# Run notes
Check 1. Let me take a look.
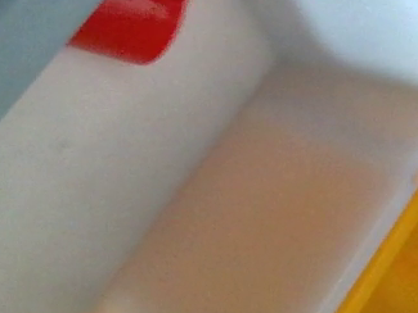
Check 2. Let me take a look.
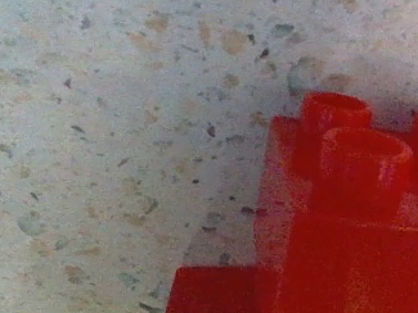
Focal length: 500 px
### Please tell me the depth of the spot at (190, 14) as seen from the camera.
6.9 cm

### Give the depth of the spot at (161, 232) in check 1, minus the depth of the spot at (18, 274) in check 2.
9.5 cm

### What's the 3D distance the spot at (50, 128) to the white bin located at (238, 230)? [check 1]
6.6 cm

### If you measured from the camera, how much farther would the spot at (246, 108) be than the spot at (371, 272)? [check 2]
2.5 cm

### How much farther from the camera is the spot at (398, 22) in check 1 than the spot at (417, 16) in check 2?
6.6 cm

